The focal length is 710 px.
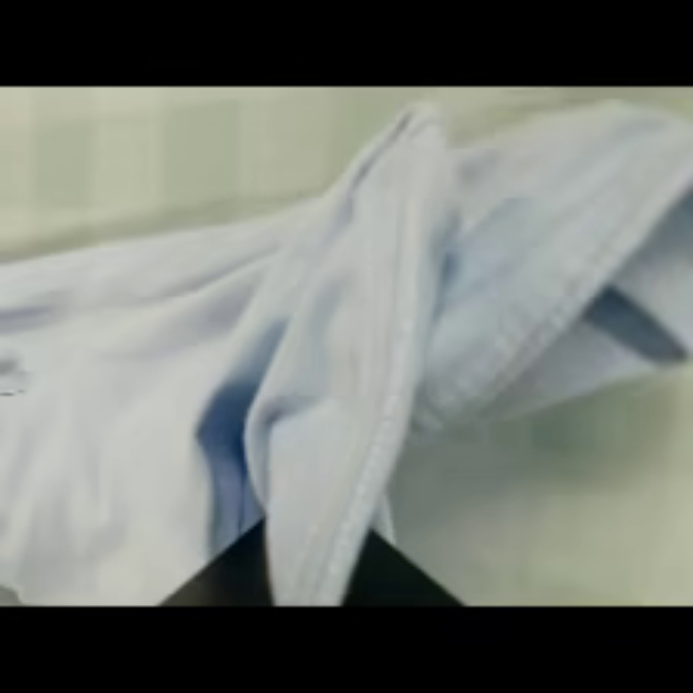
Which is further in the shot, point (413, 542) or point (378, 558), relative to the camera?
point (413, 542)

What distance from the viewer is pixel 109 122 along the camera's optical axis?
0.316 metres

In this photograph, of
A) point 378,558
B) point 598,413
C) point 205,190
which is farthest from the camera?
point 205,190

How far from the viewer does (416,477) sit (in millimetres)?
242

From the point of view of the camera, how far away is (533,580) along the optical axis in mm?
222

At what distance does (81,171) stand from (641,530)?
269 mm

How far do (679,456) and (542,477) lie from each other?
0.038 meters

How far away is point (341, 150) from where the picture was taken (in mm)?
257

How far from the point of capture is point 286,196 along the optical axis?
0.267 meters

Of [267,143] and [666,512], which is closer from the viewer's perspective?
[666,512]

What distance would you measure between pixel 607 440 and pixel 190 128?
202 millimetres

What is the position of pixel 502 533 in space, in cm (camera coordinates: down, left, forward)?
(4.7, -6.5, 22.7)

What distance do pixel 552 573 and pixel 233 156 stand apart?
0.192 m

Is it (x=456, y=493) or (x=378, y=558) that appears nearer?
(x=378, y=558)

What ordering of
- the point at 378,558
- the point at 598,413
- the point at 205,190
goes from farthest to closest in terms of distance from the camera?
1. the point at 205,190
2. the point at 598,413
3. the point at 378,558

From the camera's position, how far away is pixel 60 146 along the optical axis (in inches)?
12.99

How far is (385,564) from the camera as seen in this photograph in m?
0.152

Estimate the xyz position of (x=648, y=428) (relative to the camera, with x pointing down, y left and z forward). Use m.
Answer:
(0.012, -0.100, 0.206)

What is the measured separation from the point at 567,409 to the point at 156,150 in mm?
199

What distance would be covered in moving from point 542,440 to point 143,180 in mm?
196

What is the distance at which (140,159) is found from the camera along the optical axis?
1.005ft

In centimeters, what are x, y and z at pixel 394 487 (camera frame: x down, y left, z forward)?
(3.5, -3.3, 24.6)

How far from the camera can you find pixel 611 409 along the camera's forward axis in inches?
8.21
